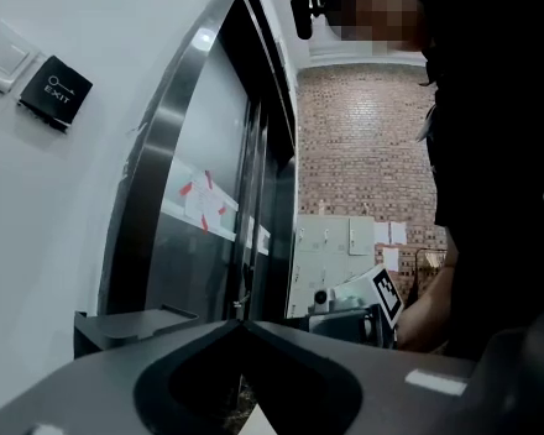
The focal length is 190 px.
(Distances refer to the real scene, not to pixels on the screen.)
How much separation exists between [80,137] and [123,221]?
0.15 meters

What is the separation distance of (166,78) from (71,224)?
0.34 meters

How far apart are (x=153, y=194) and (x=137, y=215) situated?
2.01 inches

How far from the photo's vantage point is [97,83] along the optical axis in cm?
19.1

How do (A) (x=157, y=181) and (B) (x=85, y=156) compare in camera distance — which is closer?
(B) (x=85, y=156)

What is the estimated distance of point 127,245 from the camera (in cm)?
23.0

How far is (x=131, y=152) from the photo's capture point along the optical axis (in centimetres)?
25.5

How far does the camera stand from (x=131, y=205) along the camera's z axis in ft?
0.79

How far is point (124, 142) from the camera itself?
254mm

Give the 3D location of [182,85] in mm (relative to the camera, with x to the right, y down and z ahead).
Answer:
(-186, -298, 340)

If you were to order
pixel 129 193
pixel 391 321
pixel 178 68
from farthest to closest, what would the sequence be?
pixel 178 68
pixel 129 193
pixel 391 321

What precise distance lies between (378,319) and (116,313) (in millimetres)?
334

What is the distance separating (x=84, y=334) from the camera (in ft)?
0.40

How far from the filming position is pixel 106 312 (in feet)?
0.60

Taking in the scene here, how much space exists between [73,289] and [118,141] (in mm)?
253

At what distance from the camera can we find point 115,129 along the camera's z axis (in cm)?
23.9

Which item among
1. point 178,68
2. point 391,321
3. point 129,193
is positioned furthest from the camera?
point 178,68

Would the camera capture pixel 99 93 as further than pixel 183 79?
No

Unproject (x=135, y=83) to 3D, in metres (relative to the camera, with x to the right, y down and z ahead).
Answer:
(-0.254, -0.274, 0.266)

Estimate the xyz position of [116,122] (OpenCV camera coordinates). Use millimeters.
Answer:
(-261, -174, 241)

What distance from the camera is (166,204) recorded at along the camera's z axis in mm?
593

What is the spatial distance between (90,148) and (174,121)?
17.4 cm

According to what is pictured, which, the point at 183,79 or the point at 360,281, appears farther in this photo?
the point at 183,79
